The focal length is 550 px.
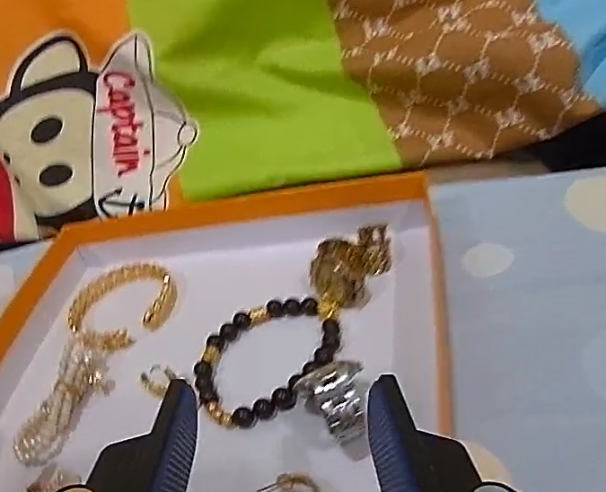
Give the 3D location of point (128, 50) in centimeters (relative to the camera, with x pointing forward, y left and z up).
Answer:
(38.5, 12.9, 14.7)

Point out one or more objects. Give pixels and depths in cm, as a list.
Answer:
- tray (445,337): 19.3 cm

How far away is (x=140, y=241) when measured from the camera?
0.982 feet

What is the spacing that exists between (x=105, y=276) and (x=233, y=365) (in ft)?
0.35

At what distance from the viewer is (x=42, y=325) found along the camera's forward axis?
0.891 feet

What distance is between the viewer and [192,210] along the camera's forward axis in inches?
11.31

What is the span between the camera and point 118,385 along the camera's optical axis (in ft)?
0.77

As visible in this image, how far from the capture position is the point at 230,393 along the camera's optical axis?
0.709 ft

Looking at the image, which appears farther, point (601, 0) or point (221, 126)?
point (221, 126)

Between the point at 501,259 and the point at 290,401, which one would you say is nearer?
the point at 290,401

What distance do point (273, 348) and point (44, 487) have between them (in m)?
0.11

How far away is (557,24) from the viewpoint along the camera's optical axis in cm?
30.0

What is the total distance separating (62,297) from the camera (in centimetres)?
28.9

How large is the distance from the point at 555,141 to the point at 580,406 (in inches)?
8.45

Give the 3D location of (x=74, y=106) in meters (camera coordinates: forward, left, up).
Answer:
(0.399, 0.176, 0.110)

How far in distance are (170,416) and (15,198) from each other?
0.39 meters

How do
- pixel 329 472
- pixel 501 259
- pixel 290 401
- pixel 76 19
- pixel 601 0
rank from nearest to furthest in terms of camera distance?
pixel 329 472 < pixel 290 401 < pixel 501 259 < pixel 601 0 < pixel 76 19

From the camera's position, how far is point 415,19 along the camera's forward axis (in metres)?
0.36
